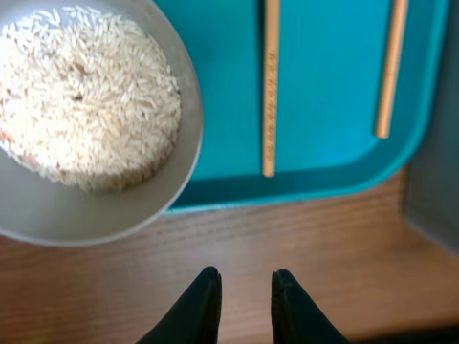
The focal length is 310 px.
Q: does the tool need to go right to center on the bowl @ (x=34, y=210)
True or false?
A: false
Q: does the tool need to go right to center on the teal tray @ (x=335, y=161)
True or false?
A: true
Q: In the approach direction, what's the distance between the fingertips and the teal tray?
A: roughly 4.5 inches
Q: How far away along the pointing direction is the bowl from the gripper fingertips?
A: roughly 2.1 inches
